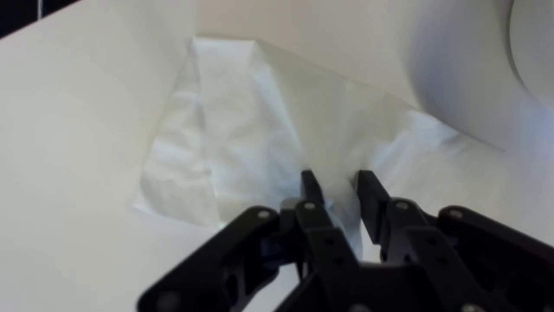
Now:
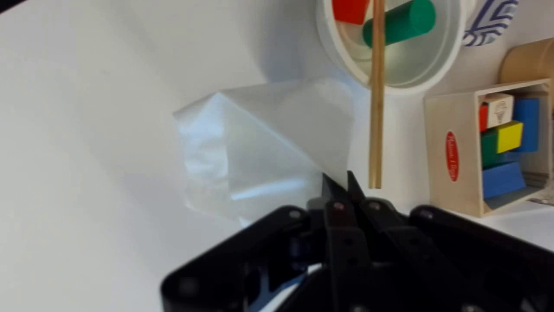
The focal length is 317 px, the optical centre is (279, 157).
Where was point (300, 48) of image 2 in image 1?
[477, 67]
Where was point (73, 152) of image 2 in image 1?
[154, 182]
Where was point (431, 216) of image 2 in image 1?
on the gripper
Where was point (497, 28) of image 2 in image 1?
out of view
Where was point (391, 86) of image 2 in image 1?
out of view
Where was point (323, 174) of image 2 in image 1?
moved
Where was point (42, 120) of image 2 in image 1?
[124, 137]
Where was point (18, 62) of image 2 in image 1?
[109, 59]
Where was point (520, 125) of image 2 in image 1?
out of view
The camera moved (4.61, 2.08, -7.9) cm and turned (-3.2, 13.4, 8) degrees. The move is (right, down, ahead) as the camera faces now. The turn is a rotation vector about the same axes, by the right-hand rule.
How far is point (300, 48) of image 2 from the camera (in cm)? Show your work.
In image 1: (477, 67)
Lens distortion: small
With the camera's turn undone = (477, 67) rotated by (3.2, -13.4, -8) degrees = (375, 38)
Shift in x = 375 − 300 = 75 px
Pixels from centre = 375 − 279 = 96 px
Depth = (focal length × move right − pixels from centre × move ahead) / shift = (317 × 4.61 − 96 × (-7.9)) / 75 = (1461.37 − (-758.4)) / 75 = 2219.77 / 75 = 29.6 cm
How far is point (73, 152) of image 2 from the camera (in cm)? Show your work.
In image 1: (154, 182)
Lens distortion: small
With the camera's turn undone = (154, 182) rotated by (3.2, -13.4, -8) degrees = (63, 191)
Shift in y = 191 − 152 = 39 px
Pixels from centre = 191 − 157 = 34 px
Depth = (focal length × move down − pixels from centre × move ahead) / shift = (317 × 2.08 − 34 × (-7.9)) / 39 = (659.36 − (-268.6)) / 39 = 927.96 / 39 = 23.8 cm
